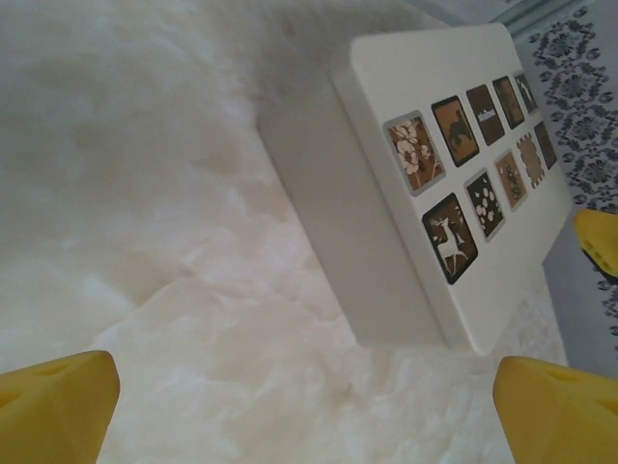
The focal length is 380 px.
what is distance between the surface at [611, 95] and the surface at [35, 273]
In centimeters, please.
63.1 centimeters.

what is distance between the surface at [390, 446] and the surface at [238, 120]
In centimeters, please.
23.7 centimeters.

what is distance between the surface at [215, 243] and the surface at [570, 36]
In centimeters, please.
57.5 centimeters.

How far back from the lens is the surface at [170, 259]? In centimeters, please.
18.9 centimeters.

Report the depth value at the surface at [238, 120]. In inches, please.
9.2 inches.

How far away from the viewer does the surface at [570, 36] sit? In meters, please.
0.507 meters.

